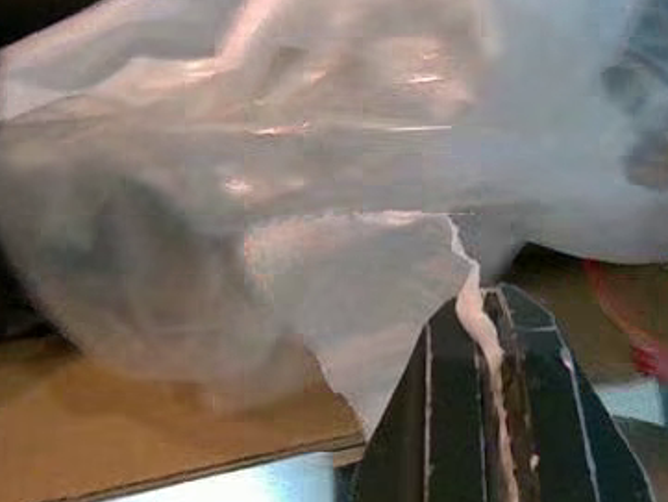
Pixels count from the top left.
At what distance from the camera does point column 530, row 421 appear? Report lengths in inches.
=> 2.8 inches.
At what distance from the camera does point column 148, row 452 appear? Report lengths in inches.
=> 10.2 inches.
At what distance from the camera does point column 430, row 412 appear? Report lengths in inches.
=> 3.0 inches.
